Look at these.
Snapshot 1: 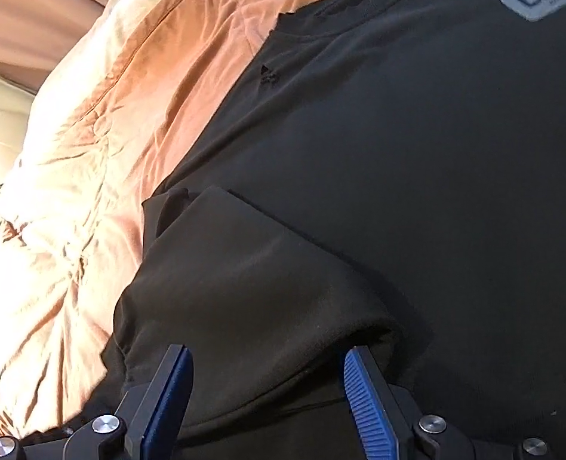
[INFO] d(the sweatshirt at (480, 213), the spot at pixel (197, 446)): 19 cm.
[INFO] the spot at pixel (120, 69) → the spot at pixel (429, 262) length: 76 cm.
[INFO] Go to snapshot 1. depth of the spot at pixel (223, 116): 36 cm.
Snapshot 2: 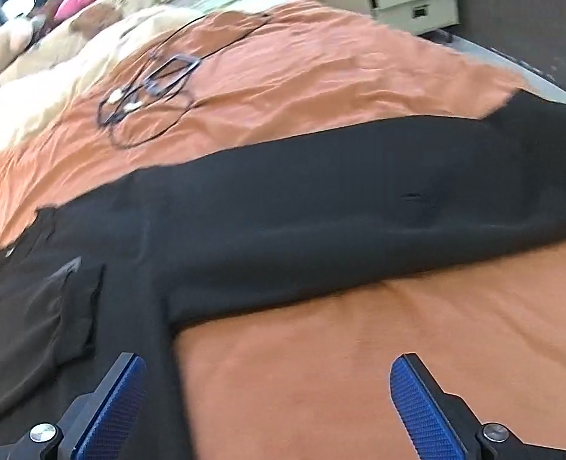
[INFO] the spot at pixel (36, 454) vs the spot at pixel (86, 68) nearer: The spot at pixel (36, 454).
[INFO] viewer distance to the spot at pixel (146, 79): 72 cm.
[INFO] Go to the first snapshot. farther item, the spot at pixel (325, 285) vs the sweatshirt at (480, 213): The spot at pixel (325, 285).
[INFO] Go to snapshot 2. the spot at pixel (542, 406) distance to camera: 19 cm.
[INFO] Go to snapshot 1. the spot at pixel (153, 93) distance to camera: 63 cm.
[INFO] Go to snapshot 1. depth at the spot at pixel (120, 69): 69 cm.
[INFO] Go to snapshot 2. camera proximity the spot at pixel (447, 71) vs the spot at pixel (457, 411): The spot at pixel (457, 411).
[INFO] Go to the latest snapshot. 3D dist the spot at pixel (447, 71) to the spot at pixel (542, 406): 44 cm.
